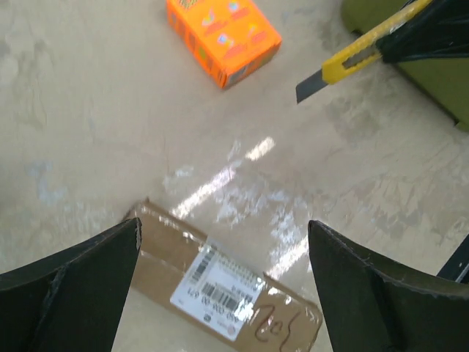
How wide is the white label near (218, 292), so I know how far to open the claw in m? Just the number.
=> 0.078
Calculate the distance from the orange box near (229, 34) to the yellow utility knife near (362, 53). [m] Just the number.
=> 0.227
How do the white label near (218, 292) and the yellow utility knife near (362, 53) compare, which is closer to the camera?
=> yellow utility knife
